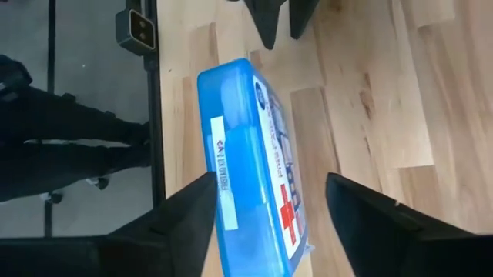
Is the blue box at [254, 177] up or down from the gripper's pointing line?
Down.
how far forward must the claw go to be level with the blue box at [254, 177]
4 cm.
